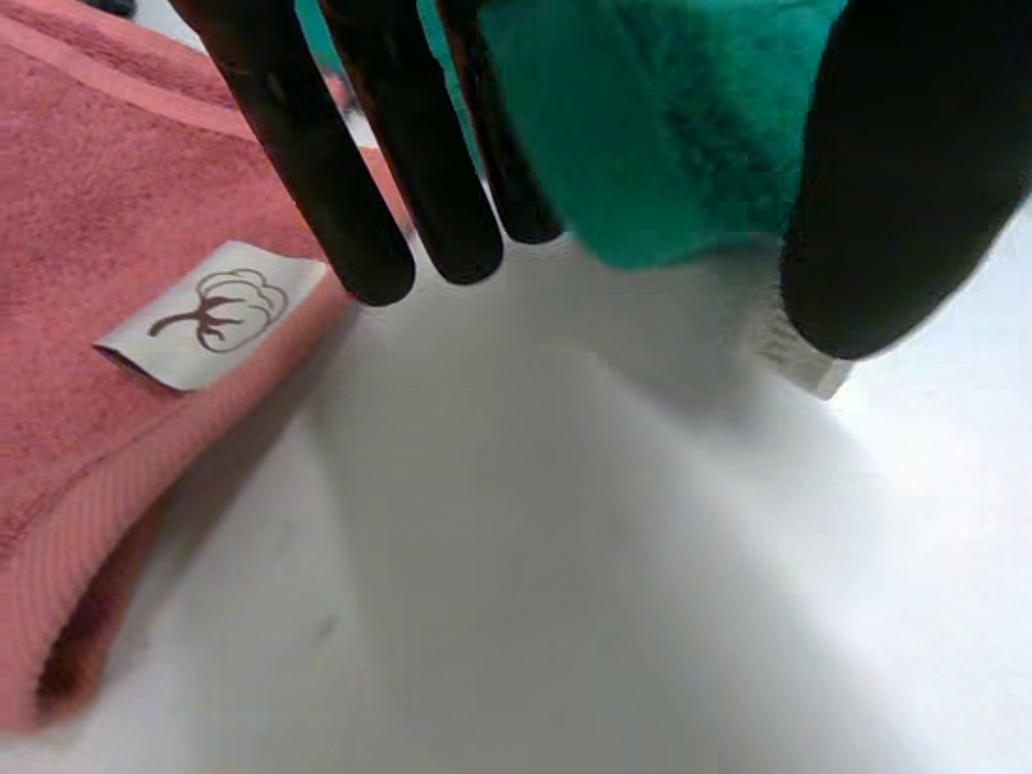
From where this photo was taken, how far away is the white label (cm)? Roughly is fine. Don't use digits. eighteen centimetres
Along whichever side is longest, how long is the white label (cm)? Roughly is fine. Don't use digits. five centimetres
